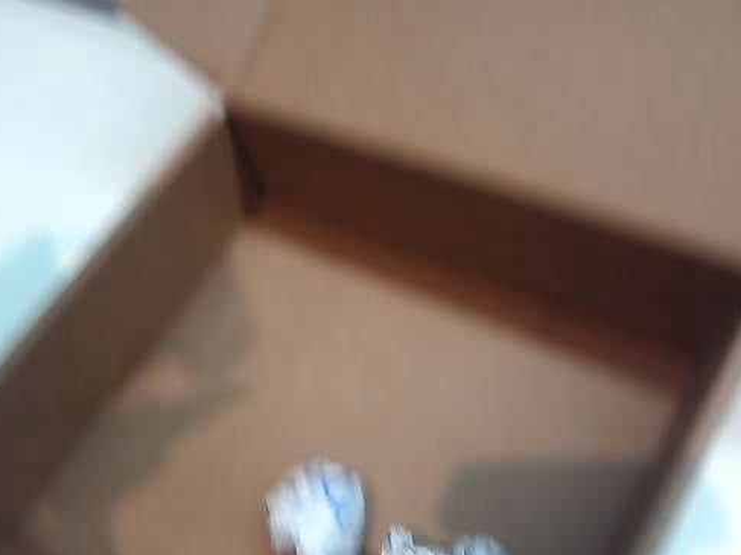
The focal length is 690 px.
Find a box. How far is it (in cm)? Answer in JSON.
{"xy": [455, 259], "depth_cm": 27.4}
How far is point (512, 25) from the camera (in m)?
0.23
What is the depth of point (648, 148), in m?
0.21
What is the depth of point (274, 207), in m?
0.32
